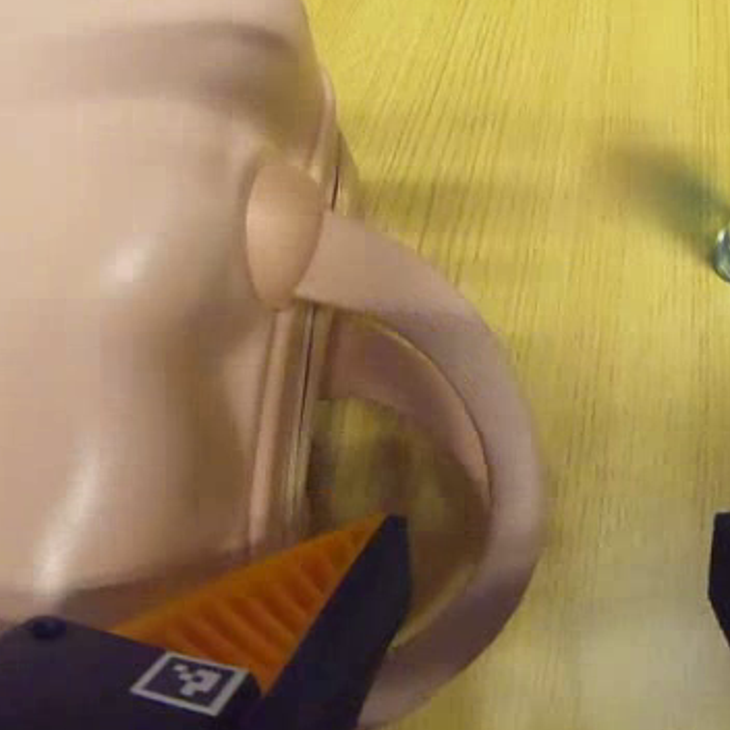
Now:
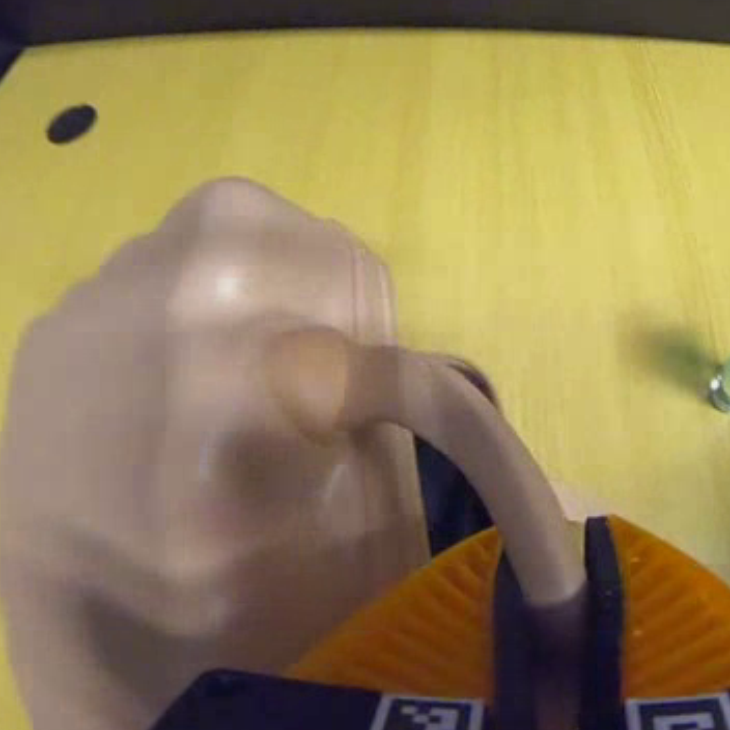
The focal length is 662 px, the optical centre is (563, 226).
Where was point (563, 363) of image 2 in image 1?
[501, 183]
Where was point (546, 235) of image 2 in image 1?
[525, 31]
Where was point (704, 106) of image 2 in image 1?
out of view
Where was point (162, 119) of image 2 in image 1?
out of view
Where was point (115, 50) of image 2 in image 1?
out of view
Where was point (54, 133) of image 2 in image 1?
out of view
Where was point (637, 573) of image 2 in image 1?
on the gripper
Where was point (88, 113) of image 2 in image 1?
out of view
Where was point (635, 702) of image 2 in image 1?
on the gripper
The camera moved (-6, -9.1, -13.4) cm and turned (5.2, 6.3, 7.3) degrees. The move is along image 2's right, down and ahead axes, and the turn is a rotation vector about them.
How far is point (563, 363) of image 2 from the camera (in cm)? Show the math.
Match in image 1: (501, 183)
Lens distortion: too large to triangulate
Depth ~ 42.2 cm
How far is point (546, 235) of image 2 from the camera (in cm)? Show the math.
Match in image 1: (525, 31)
Lens distortion: too large to triangulate
Depth ~ 48.6 cm
